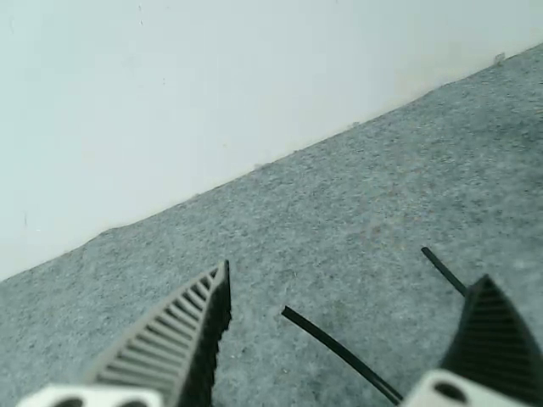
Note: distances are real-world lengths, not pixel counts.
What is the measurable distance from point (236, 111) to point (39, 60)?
184 mm

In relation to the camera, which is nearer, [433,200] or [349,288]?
[349,288]

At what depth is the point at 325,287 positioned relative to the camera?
248mm

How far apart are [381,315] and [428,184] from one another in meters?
0.116

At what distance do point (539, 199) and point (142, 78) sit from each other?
338mm

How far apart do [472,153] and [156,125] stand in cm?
29.3

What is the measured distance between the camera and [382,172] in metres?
0.316

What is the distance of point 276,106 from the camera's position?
41.8 centimetres

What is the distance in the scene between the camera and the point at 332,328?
0.737ft

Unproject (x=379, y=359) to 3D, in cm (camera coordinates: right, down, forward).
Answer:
(5.8, 8.3, 20.3)

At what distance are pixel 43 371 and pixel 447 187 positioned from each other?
0.316m

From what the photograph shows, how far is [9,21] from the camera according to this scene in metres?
0.316

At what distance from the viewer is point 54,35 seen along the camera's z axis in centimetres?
33.1

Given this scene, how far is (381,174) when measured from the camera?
314 mm

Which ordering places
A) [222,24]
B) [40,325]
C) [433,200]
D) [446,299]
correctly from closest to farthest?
[446,299] → [433,200] → [40,325] → [222,24]

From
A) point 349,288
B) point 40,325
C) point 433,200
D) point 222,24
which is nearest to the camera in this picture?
point 349,288

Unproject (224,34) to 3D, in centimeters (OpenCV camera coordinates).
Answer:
(-4.2, -16.0, 36.5)

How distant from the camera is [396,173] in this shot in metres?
0.309

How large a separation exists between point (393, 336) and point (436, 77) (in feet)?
1.126

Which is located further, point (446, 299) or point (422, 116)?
point (422, 116)

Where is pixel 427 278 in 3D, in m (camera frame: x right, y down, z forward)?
(0.094, 0.045, 0.229)

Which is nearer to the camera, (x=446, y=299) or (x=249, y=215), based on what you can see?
(x=446, y=299)

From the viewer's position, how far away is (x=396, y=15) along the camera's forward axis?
15.54 inches
